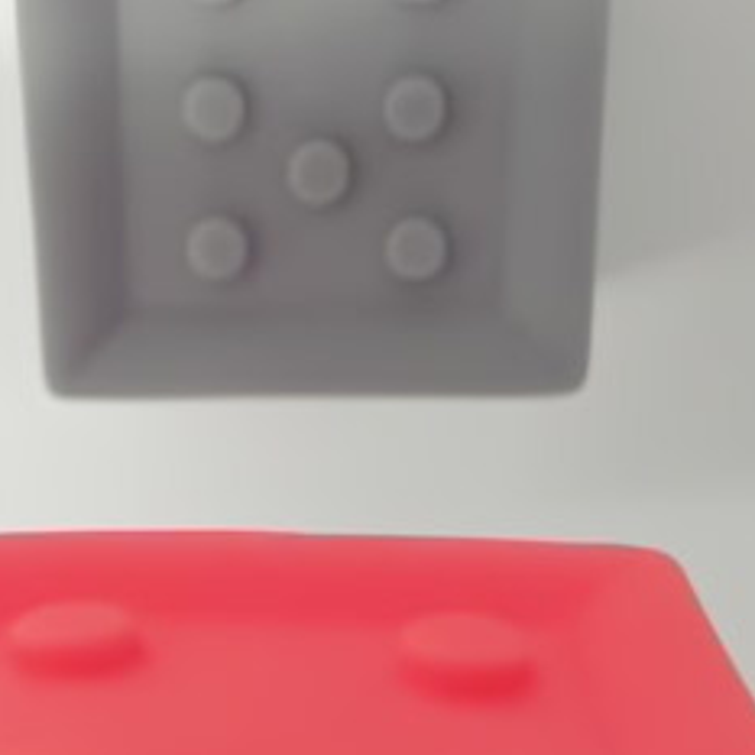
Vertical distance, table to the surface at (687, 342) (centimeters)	0.0
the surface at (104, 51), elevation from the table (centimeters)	5.0
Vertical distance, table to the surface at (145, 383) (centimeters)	5.1
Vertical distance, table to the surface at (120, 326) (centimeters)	5.0
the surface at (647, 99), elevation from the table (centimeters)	0.0
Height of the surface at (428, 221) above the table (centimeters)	5.1
